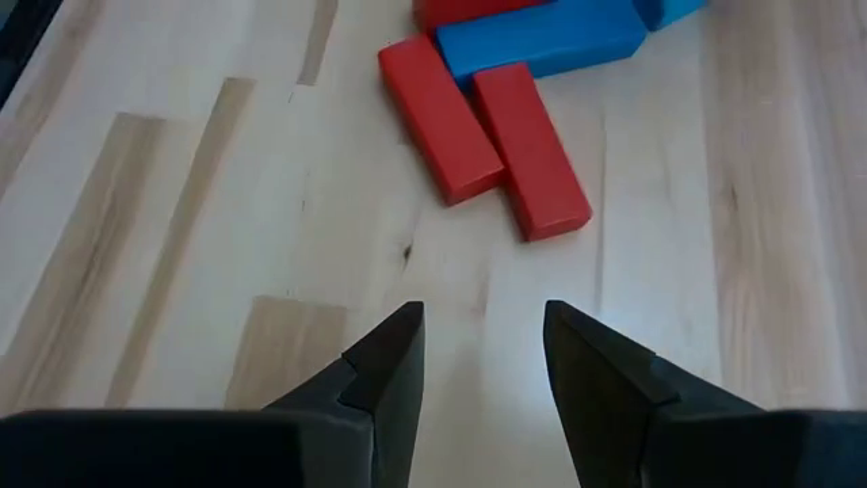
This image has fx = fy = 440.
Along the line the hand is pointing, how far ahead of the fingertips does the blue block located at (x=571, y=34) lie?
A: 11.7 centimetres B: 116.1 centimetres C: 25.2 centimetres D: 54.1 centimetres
A
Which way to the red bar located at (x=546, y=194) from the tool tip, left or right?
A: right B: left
A
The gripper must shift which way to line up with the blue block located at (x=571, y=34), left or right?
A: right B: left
A
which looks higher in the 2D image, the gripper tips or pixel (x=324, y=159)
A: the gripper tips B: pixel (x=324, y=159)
B
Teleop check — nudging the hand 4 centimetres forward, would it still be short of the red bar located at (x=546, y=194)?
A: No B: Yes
B
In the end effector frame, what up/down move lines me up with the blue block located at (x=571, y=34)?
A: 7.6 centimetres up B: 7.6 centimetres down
A
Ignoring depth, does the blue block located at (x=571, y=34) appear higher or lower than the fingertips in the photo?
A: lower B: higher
B
